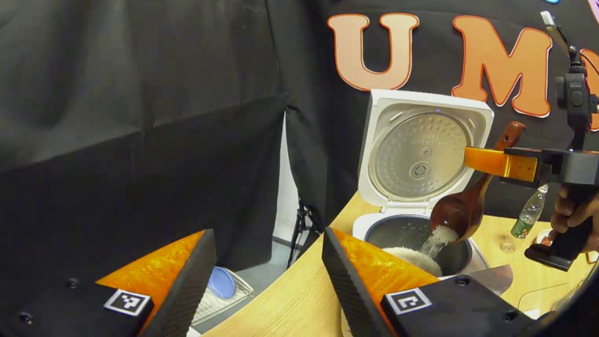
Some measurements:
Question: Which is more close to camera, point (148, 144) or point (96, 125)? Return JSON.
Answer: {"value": "point (96, 125)"}

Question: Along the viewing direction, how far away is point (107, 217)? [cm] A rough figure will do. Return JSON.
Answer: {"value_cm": 44}

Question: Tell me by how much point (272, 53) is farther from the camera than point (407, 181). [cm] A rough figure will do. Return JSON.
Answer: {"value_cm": 49}

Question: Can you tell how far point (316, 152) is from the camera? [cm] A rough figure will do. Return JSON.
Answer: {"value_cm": 117}

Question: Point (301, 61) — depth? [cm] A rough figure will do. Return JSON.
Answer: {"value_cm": 99}

